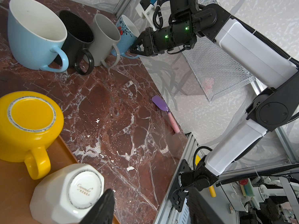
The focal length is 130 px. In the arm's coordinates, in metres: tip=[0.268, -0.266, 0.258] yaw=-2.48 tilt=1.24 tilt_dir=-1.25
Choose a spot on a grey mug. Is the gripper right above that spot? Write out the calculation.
Grey mug: pixel (106, 39)
Going straight down, the gripper lands at: (76, 210)
Gap right in the image ~ -0.038 m (as if seen from straight overhead; perspective puts the point's pixel right of the landing spot)
Gap up in the image ~ 0.365 m
Image right, in the arm's axes = (cos(yaw), sin(yaw)) = (cos(-2.48), sin(-2.48)) = (-0.789, -0.614)
Image up, in the arm's axes = (-sin(yaw), cos(yaw)) = (0.614, -0.789)
Move = gap right * image right + gap up * image up = -0.038 * (-0.789, -0.614) + 0.365 * (0.614, -0.789) = (0.254, -0.265) m
Goal = tip + move = (0.268, -0.266) + (0.254, -0.265) = (0.522, -0.531) m
Distance to move = sqrt(0.254**2 + (-0.265)**2) = 0.367 m
Lined up (within 0.02 m)? 0.367 >= 0.02, so no
